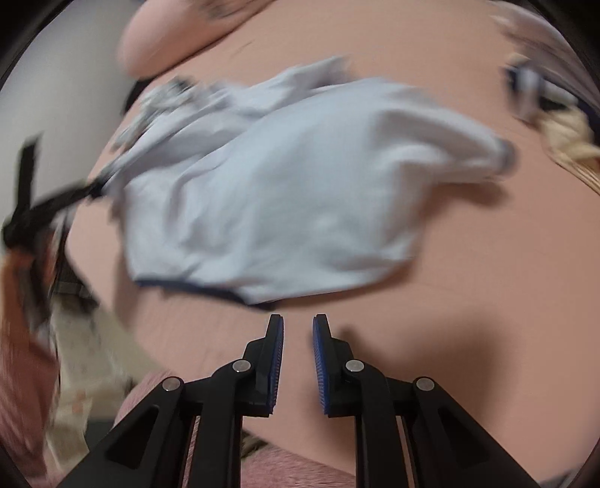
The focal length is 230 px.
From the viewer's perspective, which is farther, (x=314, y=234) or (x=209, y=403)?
(x=314, y=234)

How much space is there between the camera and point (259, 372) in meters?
0.071

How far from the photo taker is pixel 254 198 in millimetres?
114

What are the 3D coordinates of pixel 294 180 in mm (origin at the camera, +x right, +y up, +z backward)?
(-2, 37, -107)

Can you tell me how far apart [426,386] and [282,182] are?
0.350 ft

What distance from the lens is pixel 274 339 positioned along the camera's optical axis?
0.294 ft

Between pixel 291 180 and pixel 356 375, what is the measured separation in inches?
3.49

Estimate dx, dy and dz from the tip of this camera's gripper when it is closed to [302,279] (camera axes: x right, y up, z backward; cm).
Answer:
(0.1, 2.6, 0.8)

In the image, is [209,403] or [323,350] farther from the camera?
[323,350]

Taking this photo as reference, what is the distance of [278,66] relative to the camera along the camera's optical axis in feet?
0.840

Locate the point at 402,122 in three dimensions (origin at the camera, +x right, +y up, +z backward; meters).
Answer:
(0.049, 0.064, -0.088)

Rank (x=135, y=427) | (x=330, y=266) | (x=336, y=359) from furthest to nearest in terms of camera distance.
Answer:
(x=330, y=266) > (x=336, y=359) > (x=135, y=427)

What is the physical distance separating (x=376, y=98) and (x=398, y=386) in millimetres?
124

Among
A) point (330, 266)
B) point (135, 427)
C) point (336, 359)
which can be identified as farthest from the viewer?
point (330, 266)

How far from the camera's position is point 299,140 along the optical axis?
10.0cm

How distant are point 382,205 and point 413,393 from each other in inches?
3.09

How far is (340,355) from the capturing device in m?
0.085

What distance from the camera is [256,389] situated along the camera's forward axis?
6.6cm

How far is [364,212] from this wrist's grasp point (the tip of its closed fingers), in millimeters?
71

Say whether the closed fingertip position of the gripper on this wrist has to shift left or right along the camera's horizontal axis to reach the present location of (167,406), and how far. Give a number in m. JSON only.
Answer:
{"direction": "left", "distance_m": 0.040}

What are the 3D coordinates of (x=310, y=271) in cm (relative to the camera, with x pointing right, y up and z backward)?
(0.6, -0.6, -12.0)

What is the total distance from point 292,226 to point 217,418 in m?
0.090

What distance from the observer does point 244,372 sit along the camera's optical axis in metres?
0.070

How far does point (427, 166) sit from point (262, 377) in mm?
118

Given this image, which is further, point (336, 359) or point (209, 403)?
point (336, 359)

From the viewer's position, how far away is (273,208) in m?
0.113
